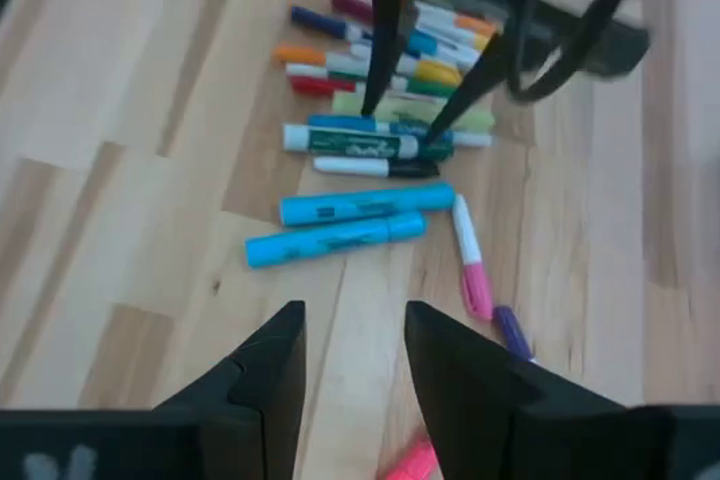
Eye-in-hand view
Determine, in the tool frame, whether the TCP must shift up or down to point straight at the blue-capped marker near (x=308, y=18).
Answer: up
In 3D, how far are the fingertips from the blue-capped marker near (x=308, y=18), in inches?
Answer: 11.5 in
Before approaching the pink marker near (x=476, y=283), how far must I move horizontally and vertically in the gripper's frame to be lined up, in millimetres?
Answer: 97 mm right; 73 mm down
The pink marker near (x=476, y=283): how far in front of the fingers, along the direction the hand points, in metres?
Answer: 0.165 m
